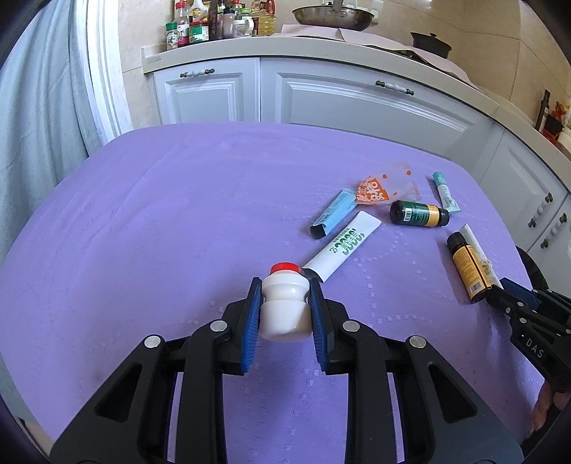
* **the white tube seen at (332, 256) grip opening (centimetres):** 1.7
* **the black cap seen at (456, 239) distance to camera (centimetres):** 16.7
